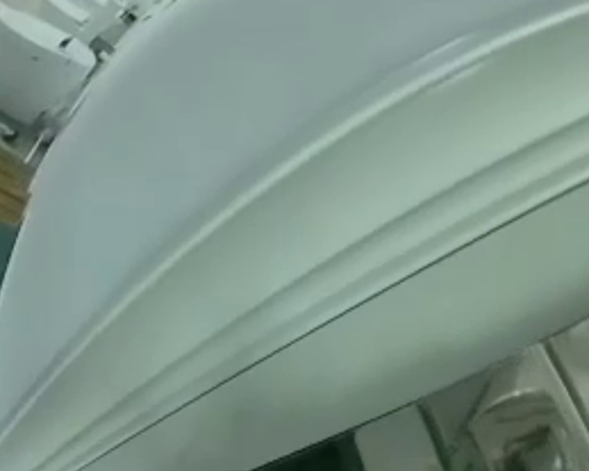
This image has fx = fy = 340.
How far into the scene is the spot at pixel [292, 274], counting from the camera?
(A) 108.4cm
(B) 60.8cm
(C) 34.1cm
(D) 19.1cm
D
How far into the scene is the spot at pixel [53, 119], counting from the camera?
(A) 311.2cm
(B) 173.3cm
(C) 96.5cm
B
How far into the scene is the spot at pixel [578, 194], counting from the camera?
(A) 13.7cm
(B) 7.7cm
A
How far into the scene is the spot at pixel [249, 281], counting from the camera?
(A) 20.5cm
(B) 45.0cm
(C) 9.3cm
A
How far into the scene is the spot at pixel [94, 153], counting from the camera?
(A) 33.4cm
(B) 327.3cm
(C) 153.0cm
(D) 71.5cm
D
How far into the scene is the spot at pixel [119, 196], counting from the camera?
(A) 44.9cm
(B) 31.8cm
A
